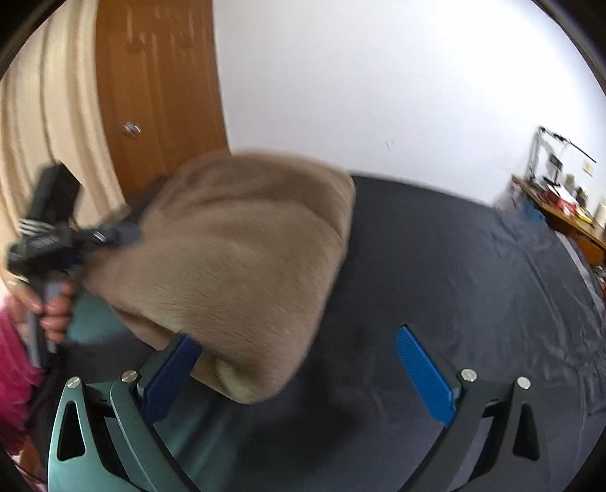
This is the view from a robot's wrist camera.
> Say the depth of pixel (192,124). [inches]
about 53.2 in
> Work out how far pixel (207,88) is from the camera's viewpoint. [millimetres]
about 1305 mm
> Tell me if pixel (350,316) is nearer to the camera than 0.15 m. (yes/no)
no
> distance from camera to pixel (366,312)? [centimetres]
about 20.8 cm
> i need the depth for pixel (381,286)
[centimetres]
about 23.1 cm
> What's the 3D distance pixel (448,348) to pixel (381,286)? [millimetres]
about 96 mm
